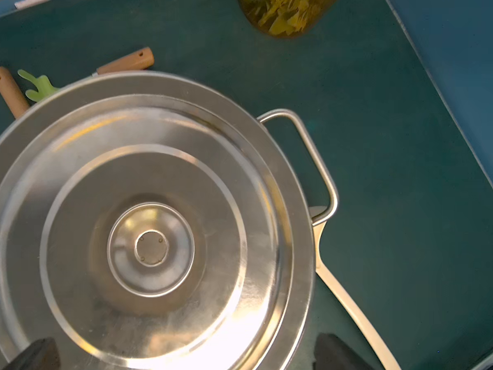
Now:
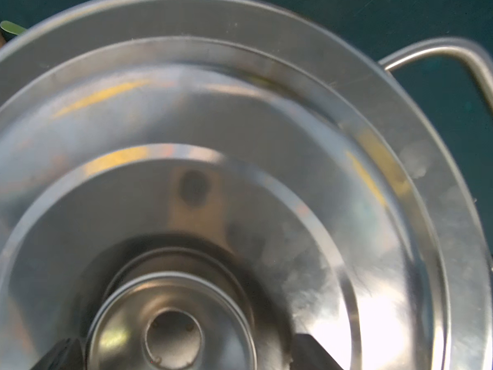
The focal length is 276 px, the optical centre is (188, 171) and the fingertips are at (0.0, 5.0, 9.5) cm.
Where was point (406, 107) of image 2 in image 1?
[269, 140]
